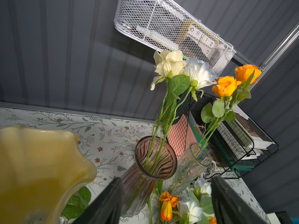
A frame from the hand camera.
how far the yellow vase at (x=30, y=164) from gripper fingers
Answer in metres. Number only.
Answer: 0.234
